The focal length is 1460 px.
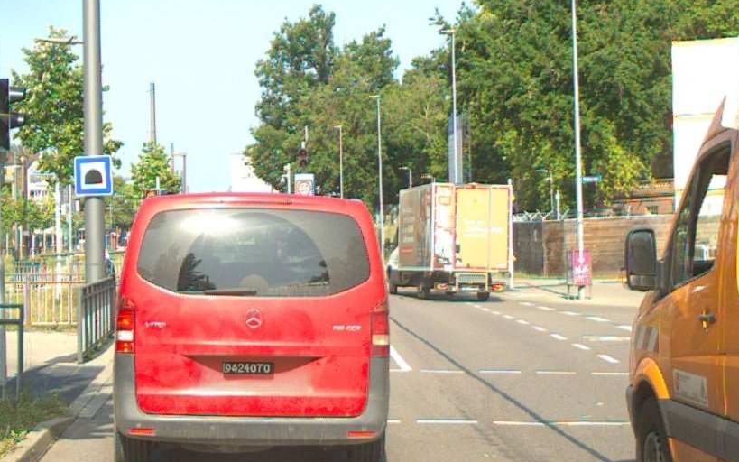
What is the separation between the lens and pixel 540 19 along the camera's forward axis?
7397cm

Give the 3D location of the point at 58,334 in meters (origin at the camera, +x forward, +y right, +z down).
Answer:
(23.78, -5.14, 1.63)

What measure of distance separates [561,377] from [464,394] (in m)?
2.41

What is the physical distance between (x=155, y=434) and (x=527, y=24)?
2554 inches

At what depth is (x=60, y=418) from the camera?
40.4ft

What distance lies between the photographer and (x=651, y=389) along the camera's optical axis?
883 centimetres

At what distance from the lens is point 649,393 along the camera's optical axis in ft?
29.1

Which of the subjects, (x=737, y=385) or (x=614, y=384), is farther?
(x=614, y=384)

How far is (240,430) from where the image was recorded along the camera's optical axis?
29.2 ft

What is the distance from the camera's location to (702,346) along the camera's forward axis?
25.6ft

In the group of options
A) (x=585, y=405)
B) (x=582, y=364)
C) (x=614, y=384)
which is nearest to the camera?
(x=585, y=405)

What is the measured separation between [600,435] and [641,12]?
63.7 m

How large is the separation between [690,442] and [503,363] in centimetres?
1118

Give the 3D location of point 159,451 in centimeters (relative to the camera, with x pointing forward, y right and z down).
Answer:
(985, -143, 143)

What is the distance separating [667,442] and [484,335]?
51.3 ft

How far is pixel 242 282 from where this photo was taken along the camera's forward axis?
9.08 m

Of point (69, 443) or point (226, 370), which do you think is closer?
point (226, 370)

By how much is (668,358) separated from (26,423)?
5.35 meters

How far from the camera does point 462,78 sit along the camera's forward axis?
7585 centimetres

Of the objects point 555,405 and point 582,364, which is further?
point 582,364

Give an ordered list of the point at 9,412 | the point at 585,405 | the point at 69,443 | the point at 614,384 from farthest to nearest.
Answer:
the point at 614,384 → the point at 585,405 → the point at 9,412 → the point at 69,443

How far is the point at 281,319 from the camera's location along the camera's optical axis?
29.6ft

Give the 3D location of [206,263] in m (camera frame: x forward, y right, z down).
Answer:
(9.02, -1.02, 0.20)
